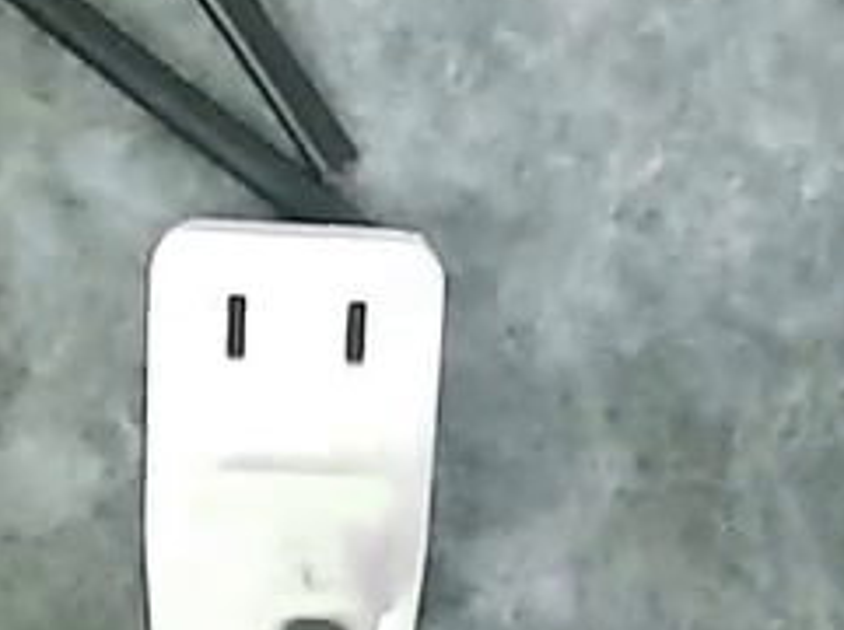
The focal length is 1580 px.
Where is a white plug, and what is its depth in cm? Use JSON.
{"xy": [295, 337], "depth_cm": 16.5}
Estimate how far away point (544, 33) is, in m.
0.177
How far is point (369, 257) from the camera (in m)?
0.165
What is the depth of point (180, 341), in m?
0.164
